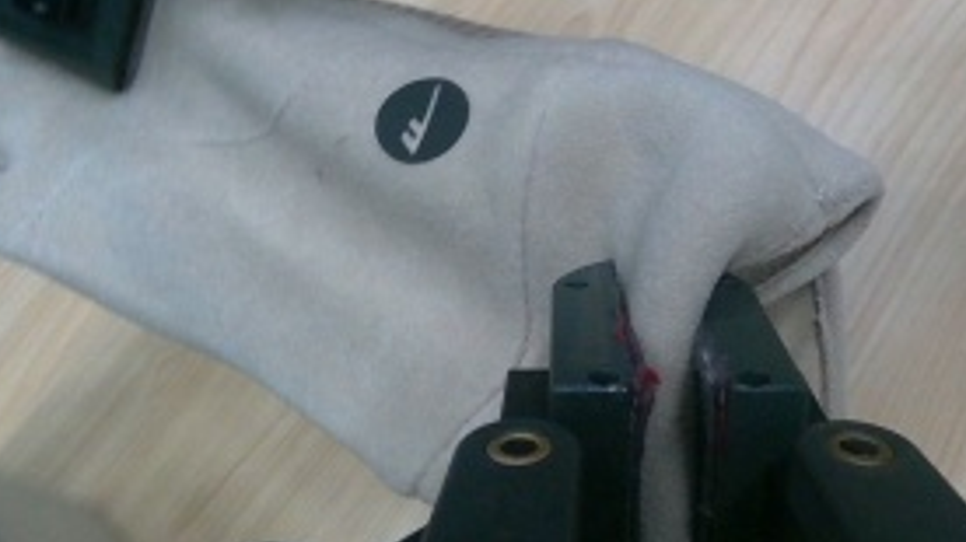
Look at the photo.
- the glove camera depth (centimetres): 13
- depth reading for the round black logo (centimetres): 13
